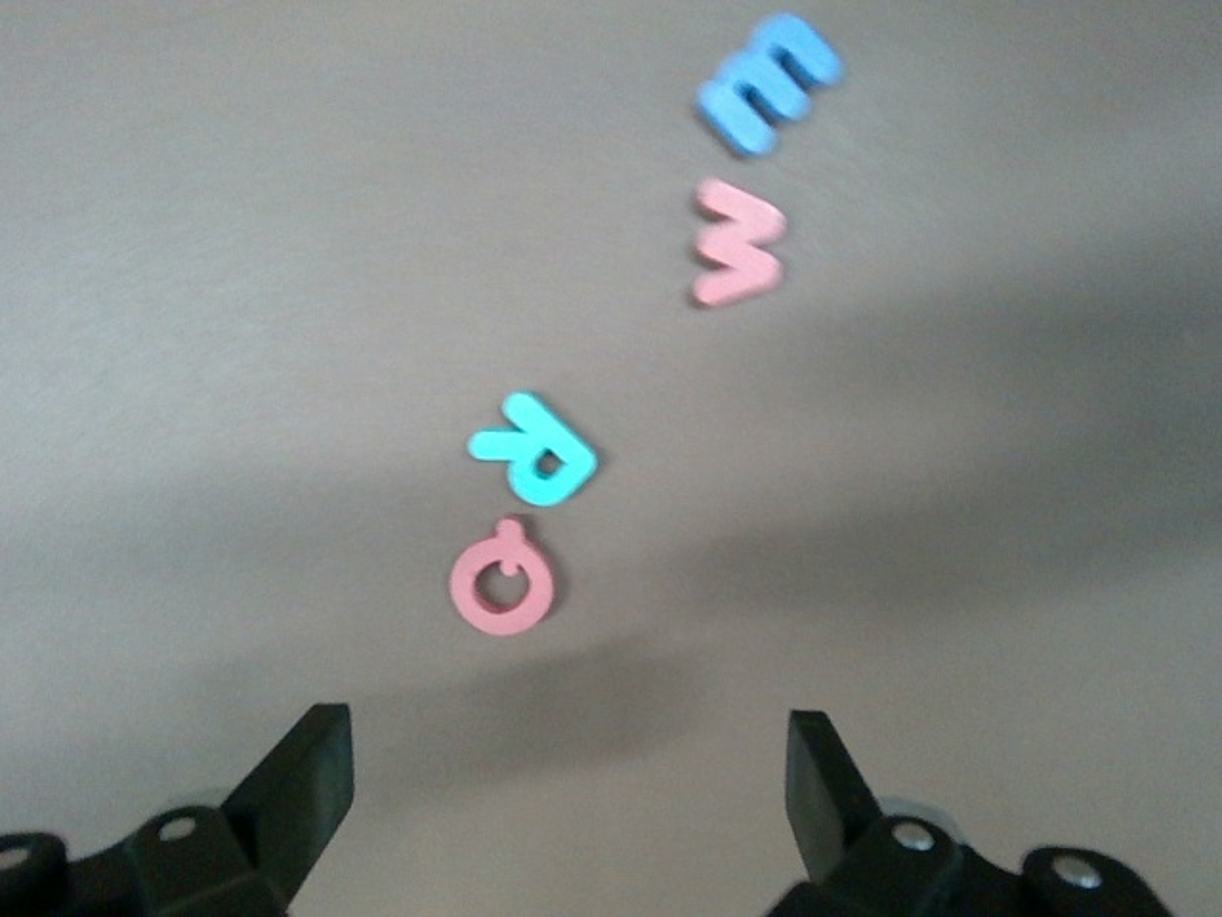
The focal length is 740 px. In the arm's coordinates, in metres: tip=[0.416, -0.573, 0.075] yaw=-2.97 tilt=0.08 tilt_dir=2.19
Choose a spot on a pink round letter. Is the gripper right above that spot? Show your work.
Pink round letter: at (506, 583)
Where the gripper would land: (577, 613)
Offset right in the picture ≈ -0.022 m
Offset up in the picture ≈ 0.011 m
Picture right, in the arm's axes = (cos(yaw), sin(yaw)) = (cos(-2.97), sin(-2.97)) = (-0.985, -0.171)
Picture up, in the arm's axes = (-sin(yaw), cos(yaw)) = (0.171, -0.985)
Move = offset right · picture right + offset up · picture up = -0.022 · (-0.985, -0.171) + 0.011 · (0.171, -0.985) = (0.024, -0.007) m
New position = tip + move = (0.416, -0.573) + (0.024, -0.007) = (0.440, -0.580) m
Distance to move = √(0.024² + (-0.007)²) = 0.025 m
Lined up (within 0.02 m)? 0.025 ≥ 0.02, so no
